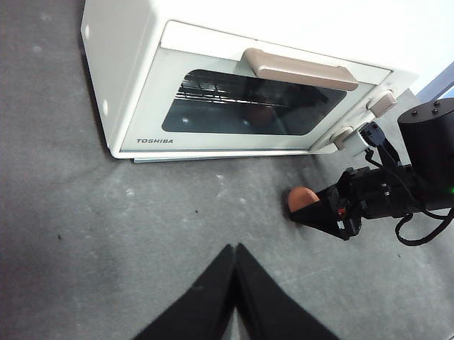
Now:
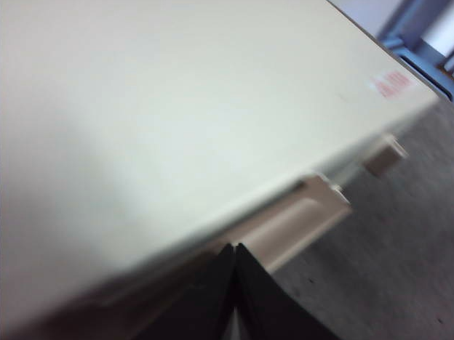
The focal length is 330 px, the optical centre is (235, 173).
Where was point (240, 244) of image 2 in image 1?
on the gripper
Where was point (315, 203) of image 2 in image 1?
[343, 74]
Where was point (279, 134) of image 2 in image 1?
[335, 40]
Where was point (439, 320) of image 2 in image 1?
[398, 254]
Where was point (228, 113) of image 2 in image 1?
[315, 23]
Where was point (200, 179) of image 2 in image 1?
[302, 33]
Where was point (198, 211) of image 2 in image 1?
[300, 40]
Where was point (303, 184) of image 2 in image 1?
[339, 66]
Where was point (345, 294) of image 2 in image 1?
hidden
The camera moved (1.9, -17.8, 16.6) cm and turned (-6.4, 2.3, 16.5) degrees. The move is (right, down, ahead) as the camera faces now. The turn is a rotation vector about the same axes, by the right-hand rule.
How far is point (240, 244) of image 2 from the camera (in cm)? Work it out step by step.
Same point in image 1: it moves with the camera, so can't triangulate
Estimated depth ≈ 11.8 cm
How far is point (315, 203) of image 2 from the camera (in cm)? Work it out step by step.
Same point in image 1: (343, 74)
Lens distortion: small
Without the rotation = (343, 74) rotated by (6.4, -2.3, -16.5) degrees = (294, 8)
Shift in y = 8 - 203 = -195 px
Pixels from centre = 8 - 173 = -165 px
Depth = (focal length · move down - pixels from centre · move ahead) / shift = (330 · (-17.8) - (-165) · 16.6) / (-195) = (-5874 - (-2739)) / (-195) = -3135 / (-195) = 16.1 cm
